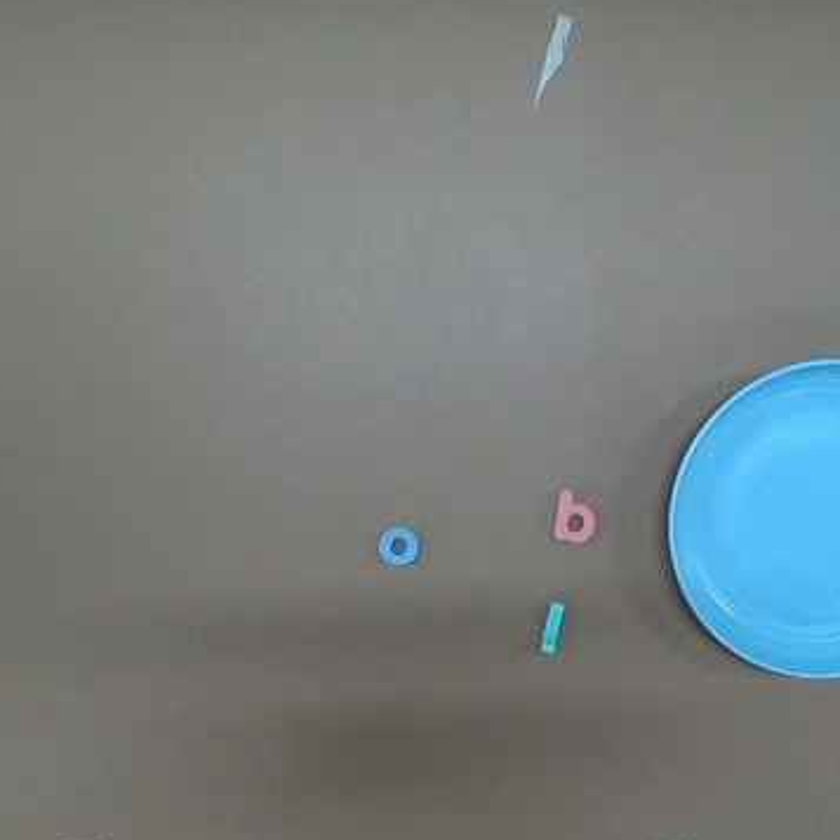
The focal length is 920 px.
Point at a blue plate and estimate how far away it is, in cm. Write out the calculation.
Location: (834, 507)
Edges: (829, 361), (829, 676)
Span in pixels = 676 − 361 = 315 px
True span ≈ 19.7 cm
Depth = focal length × true span ÷ span in pixels = 920 × 19.7 ÷ 315 = 57.5 cm
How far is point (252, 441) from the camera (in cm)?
58.3
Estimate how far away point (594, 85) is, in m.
0.552
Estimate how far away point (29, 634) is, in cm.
60.1
